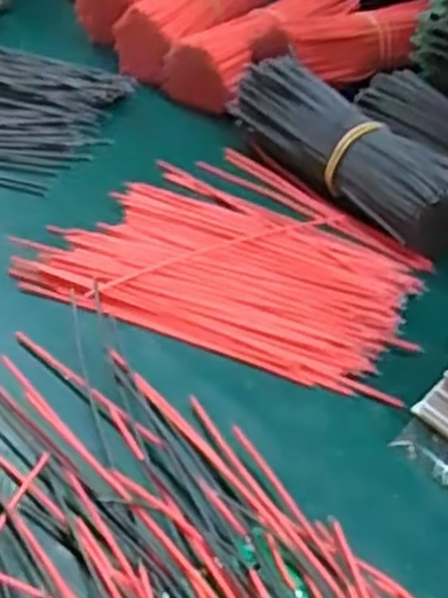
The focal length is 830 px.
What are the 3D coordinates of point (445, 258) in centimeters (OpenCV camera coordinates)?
(8.9, -1.6, 33.1)

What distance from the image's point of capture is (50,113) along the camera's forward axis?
40.5cm

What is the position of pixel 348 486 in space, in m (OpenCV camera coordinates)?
(0.038, 0.056, 0.246)

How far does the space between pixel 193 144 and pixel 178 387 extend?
158 mm

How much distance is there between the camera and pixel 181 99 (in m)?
0.429

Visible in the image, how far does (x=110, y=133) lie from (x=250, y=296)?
14.1cm

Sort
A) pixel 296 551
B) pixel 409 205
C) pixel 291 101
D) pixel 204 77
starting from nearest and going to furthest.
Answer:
1. pixel 296 551
2. pixel 409 205
3. pixel 291 101
4. pixel 204 77

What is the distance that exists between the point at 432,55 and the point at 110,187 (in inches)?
6.54

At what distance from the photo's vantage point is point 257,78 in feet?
1.250

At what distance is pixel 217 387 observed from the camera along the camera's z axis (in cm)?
27.5

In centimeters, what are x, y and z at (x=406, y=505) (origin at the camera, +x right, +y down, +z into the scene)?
(5.4, 6.1, 23.9)

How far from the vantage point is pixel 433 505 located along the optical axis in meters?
0.240

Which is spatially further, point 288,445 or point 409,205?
point 409,205

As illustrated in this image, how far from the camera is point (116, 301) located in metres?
0.303

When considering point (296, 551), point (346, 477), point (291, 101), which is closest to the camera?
point (296, 551)

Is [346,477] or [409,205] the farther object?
[409,205]

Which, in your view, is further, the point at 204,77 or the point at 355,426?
the point at 204,77

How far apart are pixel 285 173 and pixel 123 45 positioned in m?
0.131

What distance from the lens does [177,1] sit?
0.456 m

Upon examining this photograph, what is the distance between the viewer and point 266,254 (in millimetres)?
322

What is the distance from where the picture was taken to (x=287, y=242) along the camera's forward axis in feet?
1.085

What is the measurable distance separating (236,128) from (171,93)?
0.047 metres

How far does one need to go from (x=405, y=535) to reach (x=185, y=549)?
0.064 metres
